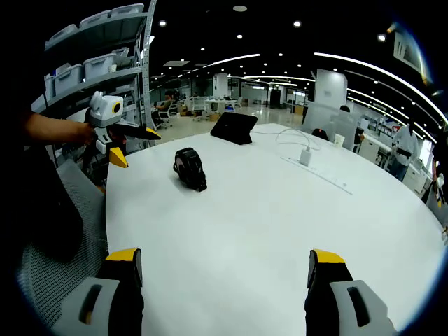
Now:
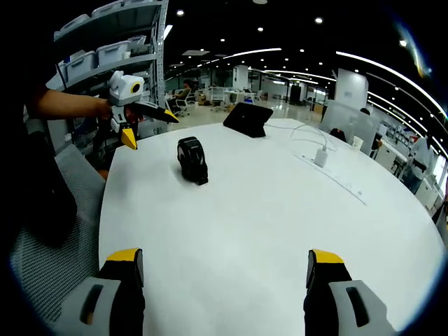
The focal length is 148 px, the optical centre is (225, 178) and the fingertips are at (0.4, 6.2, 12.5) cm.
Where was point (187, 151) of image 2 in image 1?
[186, 161]
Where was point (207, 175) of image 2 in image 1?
[206, 182]
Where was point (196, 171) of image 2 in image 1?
[194, 179]
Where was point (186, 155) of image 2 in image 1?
[185, 165]
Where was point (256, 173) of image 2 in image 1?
[249, 176]
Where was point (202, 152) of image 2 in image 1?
[200, 161]
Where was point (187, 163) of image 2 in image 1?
[187, 172]
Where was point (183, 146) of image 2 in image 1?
[182, 157]
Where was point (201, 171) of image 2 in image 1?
[199, 179]
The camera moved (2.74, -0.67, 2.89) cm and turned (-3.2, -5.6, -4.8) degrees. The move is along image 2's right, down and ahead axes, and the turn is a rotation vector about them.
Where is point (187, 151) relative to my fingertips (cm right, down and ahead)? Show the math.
Match in image 1: (186, 161)
Lens distortion: small
With the camera's turn undone = (186, 161) rotated by (3.2, 5.6, 4.8) degrees = (203, 150)
Disparity in x = 203 - 187 = 16 px
Pixels from centre = 203 - 225 = -22 px
Depth = (focal length * move right - pixels from centre * move ahead) / disparity = (148 * 2.74 - (-22) * 2.89) / 16 = (405.52 - (-63.58)) / 16 = 469.1 / 16 = 29.3 cm
Right of the camera ~ -7.9 cm
Down from the camera ~ -5.4 cm
Offset = (right, down, depth) - fingertips = (-7.9, -5.4, 29.3) - (0.4, 6.2, 12.5) = (-8.3, -11.6, 16.8) cm
Would closing now pinch that exact spot? no
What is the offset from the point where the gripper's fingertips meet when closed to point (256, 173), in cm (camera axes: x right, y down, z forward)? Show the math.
Match in image 1: (249, 176)
Lens distortion: small
With the camera's turn undone = (249, 176) rotated by (3.2, 5.6, 4.8) degrees = (265, 170)
Disparity in x = 265 - 256 = 9 px, too small to triangulate
Depth ~ 36.5 cm
Right of the camera = (x - centre x) * depth / focal length = (256 - 225) * 36.5 / 148 = 7.6 cm
Down from the camera = (y - centre y) * depth / focal length = (173 - 178) * 36.5 / 148 = -1.2 cm
Offset = (right, down, depth) - fingertips = (7.6, -1.2, 36.5) - (0.4, 6.2, 12.5) = (7.2, -7.4, 24.0) cm
Would closing now pinch that exact spot? no
